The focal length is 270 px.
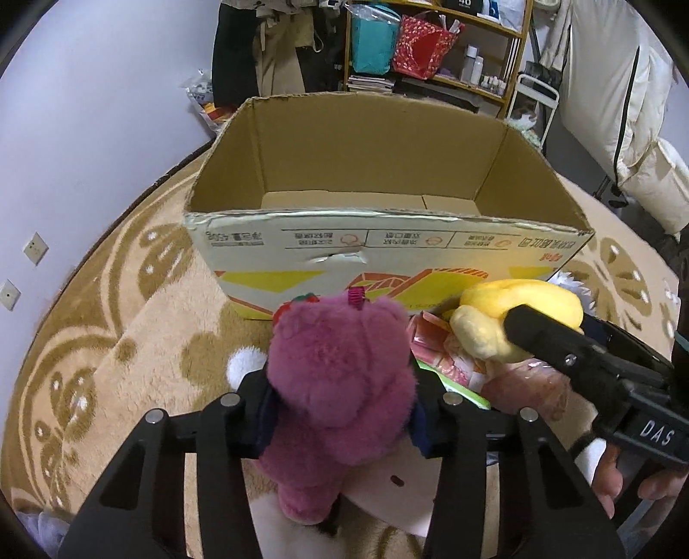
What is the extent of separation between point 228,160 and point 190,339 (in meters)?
0.133

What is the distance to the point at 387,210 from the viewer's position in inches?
3.95

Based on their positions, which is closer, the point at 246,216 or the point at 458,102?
the point at 246,216

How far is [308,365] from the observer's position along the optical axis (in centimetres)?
7.8

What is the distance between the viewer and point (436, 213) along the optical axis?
103 mm

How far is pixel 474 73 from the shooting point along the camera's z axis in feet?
2.452

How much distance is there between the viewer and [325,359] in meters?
0.078

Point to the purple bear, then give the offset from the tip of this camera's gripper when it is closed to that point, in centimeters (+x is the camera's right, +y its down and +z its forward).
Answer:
(340, 374), offset (0.0, -0.6, -5.4)

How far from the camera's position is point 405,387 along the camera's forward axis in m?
0.081

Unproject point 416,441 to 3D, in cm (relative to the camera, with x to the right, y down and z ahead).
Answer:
(2.5, 5.2, 7.2)

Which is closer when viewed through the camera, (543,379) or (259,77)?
(543,379)

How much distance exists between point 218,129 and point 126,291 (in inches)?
40.64

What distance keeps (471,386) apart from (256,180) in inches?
9.40

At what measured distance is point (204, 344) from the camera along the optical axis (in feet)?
0.578

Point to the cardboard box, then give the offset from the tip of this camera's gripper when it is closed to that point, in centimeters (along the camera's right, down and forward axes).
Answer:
[388, 224], offset (1.9, -5.7, -2.6)

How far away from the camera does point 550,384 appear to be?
0.123m

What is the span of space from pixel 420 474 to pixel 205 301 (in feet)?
0.633

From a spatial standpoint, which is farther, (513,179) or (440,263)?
(513,179)

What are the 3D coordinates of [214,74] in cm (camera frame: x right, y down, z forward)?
(-49.2, -80.2, 70.9)
